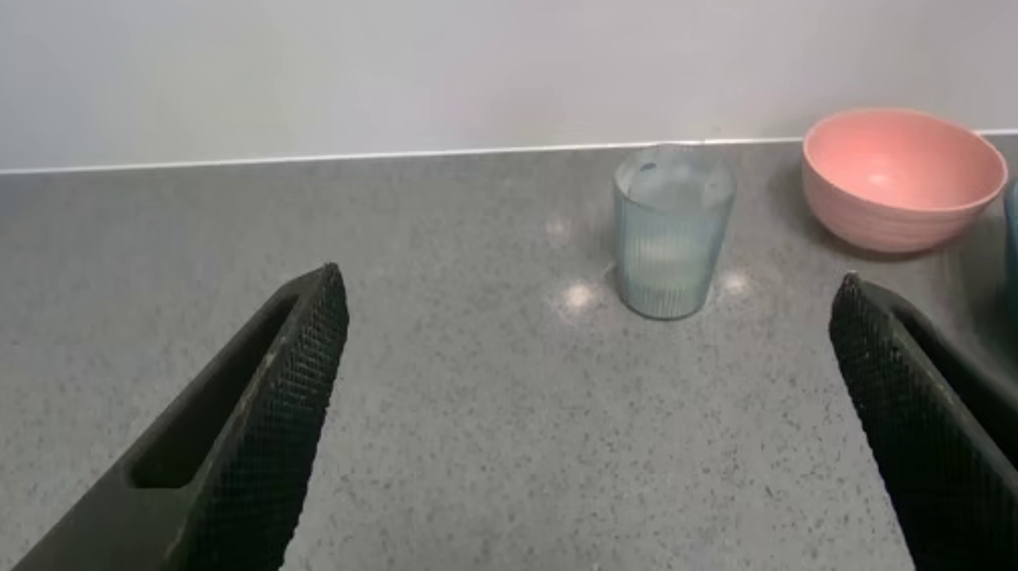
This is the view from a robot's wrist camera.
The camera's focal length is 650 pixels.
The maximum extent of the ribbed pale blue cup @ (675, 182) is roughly 13 cm.
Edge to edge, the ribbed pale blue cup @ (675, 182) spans 7 cm.
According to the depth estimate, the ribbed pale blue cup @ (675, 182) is 49 cm from the camera.
